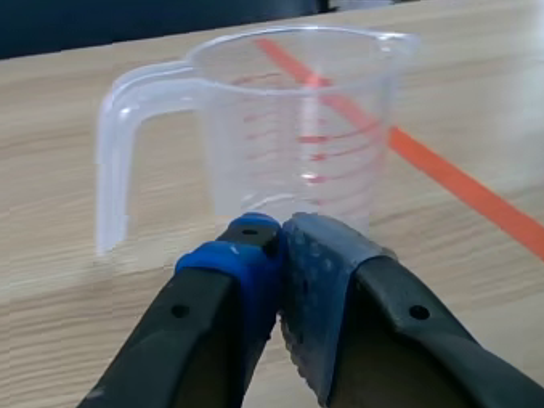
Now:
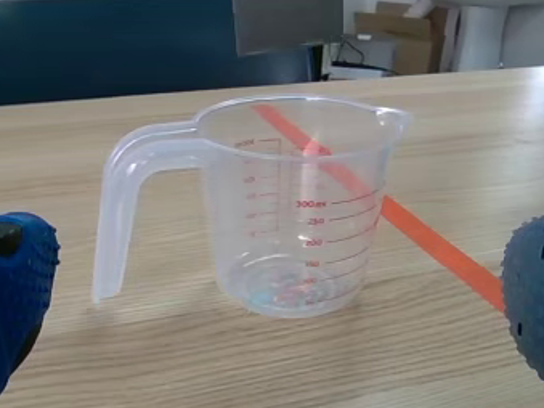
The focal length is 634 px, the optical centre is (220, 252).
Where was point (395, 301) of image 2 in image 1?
[407, 236]
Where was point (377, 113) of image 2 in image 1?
[380, 38]
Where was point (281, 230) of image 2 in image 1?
[284, 169]
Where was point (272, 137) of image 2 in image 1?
[270, 72]
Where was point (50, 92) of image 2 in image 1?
[48, 43]
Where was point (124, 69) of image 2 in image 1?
[122, 14]
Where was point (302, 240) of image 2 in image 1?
[306, 178]
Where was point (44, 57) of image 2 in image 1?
[38, 6]
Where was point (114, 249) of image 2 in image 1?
[113, 199]
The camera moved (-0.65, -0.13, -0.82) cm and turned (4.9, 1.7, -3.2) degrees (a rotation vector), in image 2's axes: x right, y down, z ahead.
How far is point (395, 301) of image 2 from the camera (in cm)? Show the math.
In image 1: (407, 236)
Lens distortion: small
Corrected for the turn = (407, 236) rotated by (-4.9, -1.7, 3.2) degrees = (386, 300)
Parallax in x = 386 - 395 = -9 px, too small to triangulate
Depth by eye ≈ 31.1 cm
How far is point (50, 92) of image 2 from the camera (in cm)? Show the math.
In image 1: (48, 43)
Lens distortion: small
Corrected for the turn = (48, 43) rotated by (-4.9, -1.7, 3.2) degrees = (42, 91)
Parallax in x = 42 - 50 = -8 px, too small to triangulate
Depth by eye ≈ 72.2 cm
